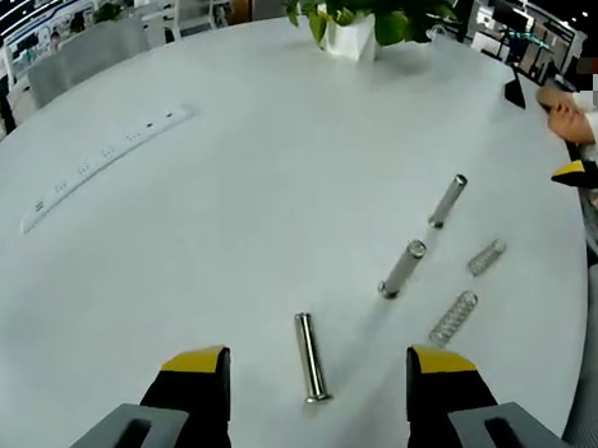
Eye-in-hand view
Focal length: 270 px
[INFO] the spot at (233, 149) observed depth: 29.4 cm
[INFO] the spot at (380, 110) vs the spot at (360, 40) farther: The spot at (360, 40)
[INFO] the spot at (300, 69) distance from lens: 46.7 cm
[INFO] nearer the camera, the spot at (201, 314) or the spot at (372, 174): The spot at (201, 314)
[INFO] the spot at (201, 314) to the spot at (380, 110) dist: 36.1 cm
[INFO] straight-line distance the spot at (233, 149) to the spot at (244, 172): 4.5 cm
